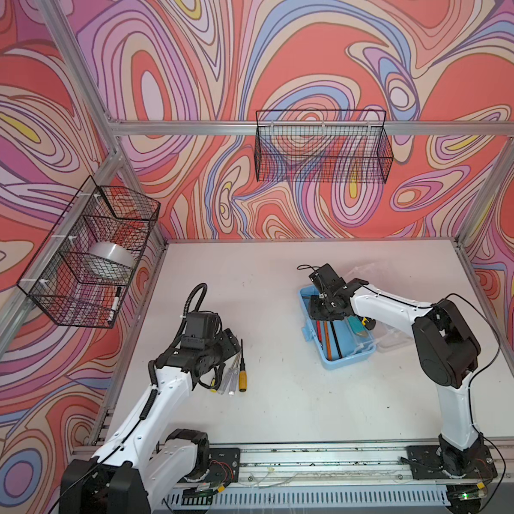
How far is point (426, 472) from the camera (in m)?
0.733
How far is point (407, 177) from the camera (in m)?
1.070
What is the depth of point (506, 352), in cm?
98.4
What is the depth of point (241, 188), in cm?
110.8
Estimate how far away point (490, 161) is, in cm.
103.9
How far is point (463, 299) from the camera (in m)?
0.564
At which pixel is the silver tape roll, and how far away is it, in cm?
(109, 261), 71.2 cm
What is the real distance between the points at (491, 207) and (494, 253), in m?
0.167
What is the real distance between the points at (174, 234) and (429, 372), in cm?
105.6
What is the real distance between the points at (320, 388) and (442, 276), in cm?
61.0
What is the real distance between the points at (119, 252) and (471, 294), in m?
1.089
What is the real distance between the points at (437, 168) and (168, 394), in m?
1.023
